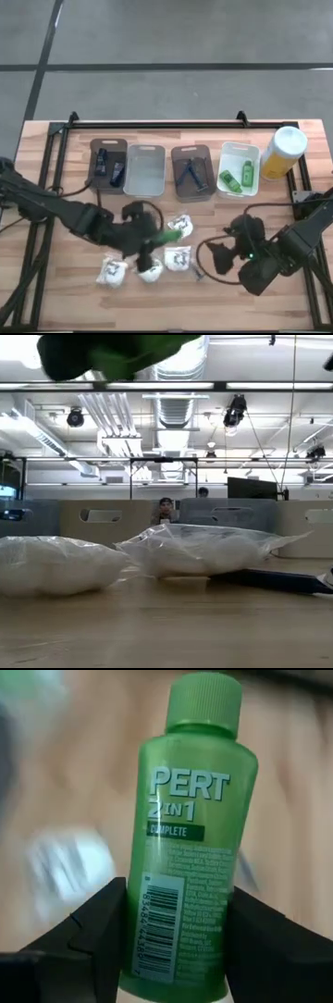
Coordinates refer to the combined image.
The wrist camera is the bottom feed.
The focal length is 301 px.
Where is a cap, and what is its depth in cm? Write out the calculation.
Position in the image: (205, 692)
Opposite edges: (169, 700), (239, 706)
Size in the image = √((239 - 169)² + (706 - 700)²) = 70 px
Real size ≈ 2.1 cm
Depth = focal length × real size / size in the image = 301 × 2.1 / 70 = 9.0 cm
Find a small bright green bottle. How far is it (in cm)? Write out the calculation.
Position in the image: (191, 846)
Opposite edges: (133, 832), (241, 842)
Size in the image = √((241 - 133)² + (842 - 832)²) = 108 px
Real size ≈ 3.2 cm
Depth = focal length × real size / size in the image = 301 × 3.2 / 108 = 8.9 cm
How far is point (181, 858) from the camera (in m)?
0.083
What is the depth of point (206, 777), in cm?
8.2
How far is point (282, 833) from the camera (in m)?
0.375
